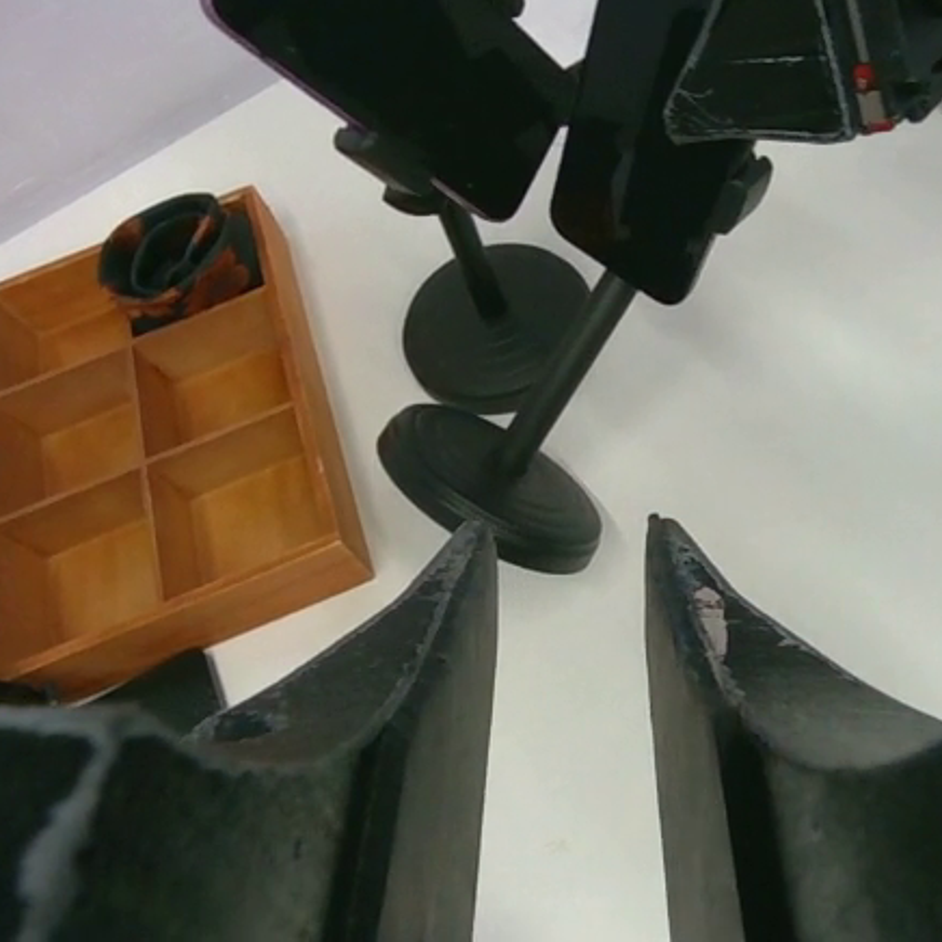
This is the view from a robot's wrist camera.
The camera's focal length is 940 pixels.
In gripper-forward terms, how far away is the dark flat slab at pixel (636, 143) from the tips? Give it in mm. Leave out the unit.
215

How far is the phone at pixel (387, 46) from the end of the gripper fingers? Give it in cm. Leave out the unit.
24.8

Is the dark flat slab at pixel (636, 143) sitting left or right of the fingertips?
right

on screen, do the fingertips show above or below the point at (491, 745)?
above

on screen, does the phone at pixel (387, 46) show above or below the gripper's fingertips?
above

